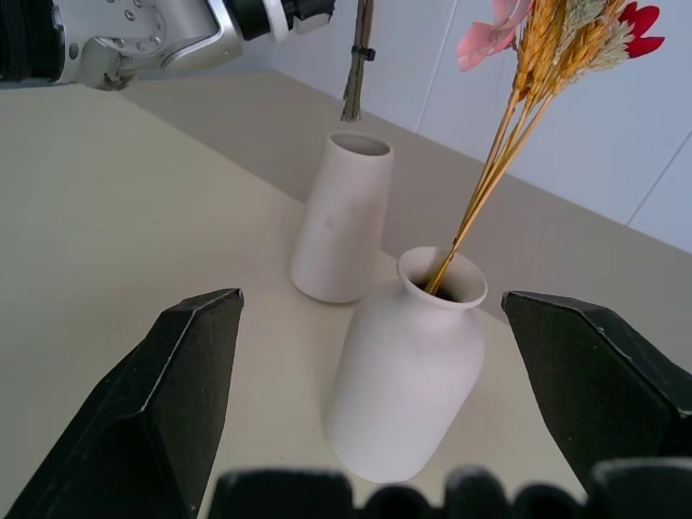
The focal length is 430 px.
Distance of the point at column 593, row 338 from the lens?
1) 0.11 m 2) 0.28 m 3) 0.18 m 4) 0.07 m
4
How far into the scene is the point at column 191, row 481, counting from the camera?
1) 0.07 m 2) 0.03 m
1
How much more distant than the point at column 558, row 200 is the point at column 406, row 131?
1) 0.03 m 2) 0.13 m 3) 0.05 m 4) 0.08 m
2
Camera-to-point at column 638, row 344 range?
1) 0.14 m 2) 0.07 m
2
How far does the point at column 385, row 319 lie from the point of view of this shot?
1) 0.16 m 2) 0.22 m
2
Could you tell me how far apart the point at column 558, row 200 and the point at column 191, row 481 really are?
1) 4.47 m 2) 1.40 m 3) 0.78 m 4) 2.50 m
3
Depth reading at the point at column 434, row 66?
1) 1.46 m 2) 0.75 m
2
